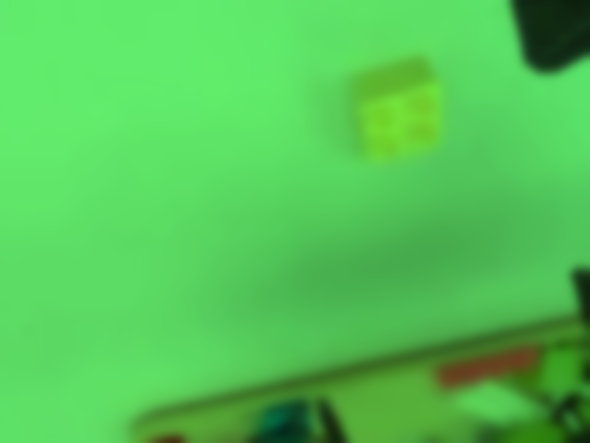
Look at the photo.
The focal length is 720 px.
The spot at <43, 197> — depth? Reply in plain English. Close to 12.9 in.
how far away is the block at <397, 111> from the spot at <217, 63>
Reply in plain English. The distance is about 3.0 in.
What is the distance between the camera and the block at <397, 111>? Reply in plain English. Estimated at 12.3 in.
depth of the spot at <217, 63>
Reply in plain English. Somewhere near 11.8 in.
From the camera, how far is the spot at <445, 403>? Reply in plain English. I'd say 21.8 in.
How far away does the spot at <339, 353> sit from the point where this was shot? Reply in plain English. 19.0 in, roughly.
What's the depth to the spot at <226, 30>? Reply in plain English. Roughly 11.4 in.
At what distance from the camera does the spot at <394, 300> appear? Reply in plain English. It's 17.7 in away.
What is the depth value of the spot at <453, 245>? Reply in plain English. About 16.6 in from the camera.
